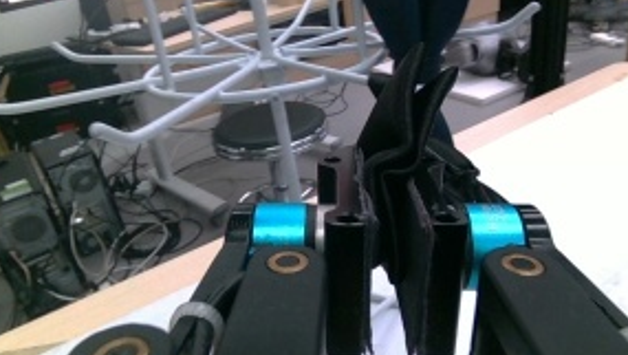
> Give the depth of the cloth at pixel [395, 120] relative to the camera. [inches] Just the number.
4.5
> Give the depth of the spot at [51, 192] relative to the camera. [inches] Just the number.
57.7
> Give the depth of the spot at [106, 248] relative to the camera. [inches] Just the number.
62.8
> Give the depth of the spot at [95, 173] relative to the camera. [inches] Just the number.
61.0
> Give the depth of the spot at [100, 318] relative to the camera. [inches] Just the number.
15.3
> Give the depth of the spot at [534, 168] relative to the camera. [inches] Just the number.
18.9
